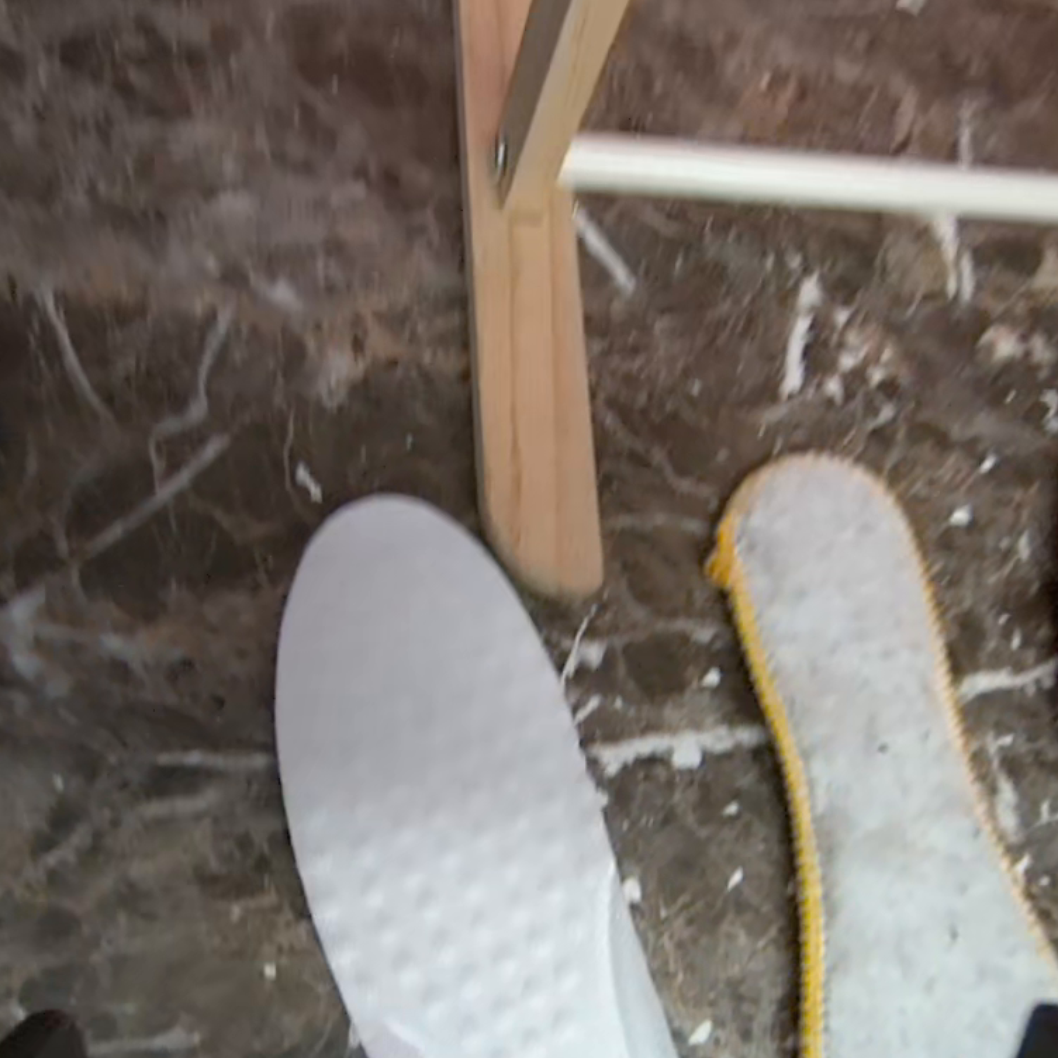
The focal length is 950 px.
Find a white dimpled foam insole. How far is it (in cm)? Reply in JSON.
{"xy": [436, 784], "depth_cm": 23.1}
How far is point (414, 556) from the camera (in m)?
0.242
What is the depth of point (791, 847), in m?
0.249
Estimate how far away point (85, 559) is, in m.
0.231
